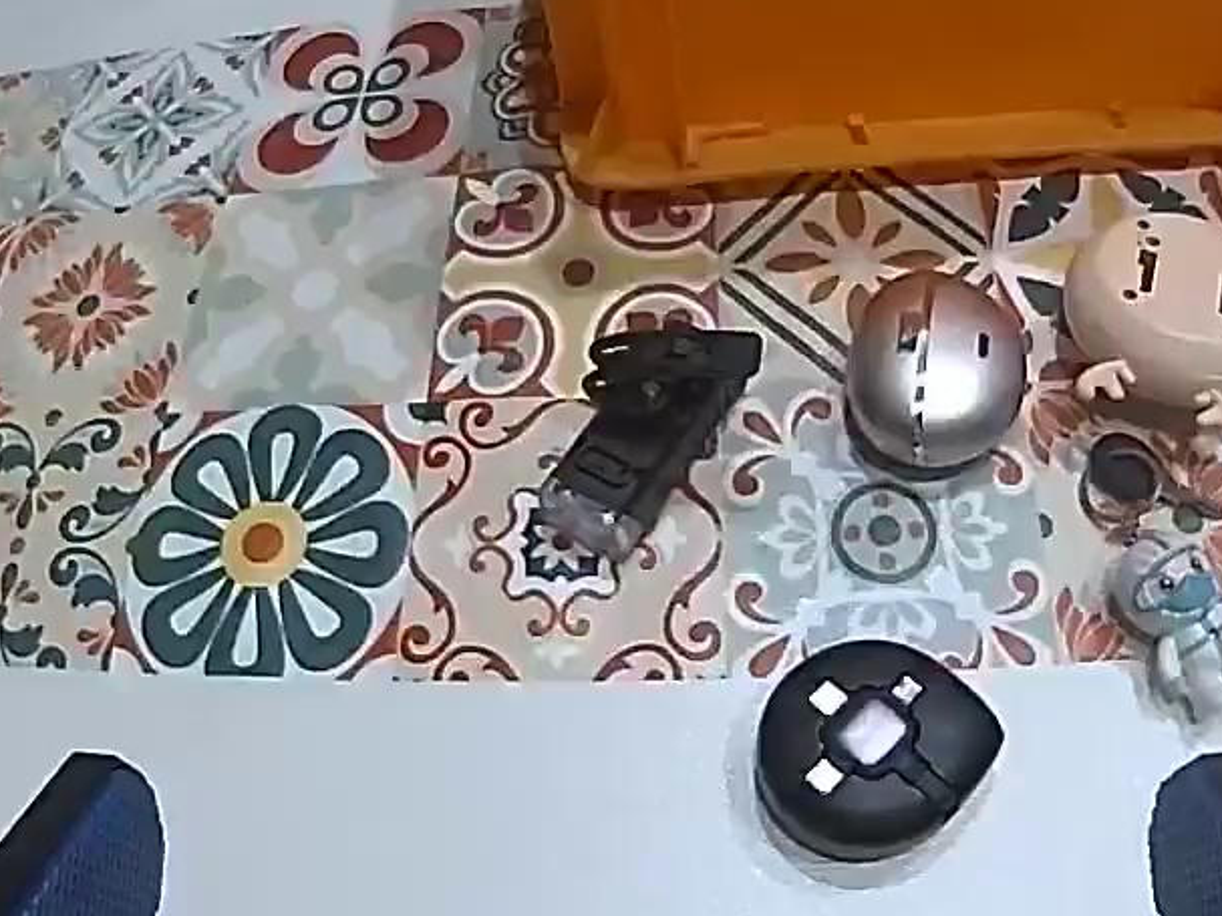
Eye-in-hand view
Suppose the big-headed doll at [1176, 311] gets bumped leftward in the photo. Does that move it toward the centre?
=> Yes
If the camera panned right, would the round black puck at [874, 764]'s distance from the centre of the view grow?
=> No
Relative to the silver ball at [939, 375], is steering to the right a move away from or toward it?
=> Toward
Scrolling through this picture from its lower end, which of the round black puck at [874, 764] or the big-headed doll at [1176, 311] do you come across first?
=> The round black puck
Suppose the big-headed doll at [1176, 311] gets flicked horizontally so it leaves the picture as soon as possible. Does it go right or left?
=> Right
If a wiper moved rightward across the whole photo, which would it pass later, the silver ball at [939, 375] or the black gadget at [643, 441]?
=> The silver ball
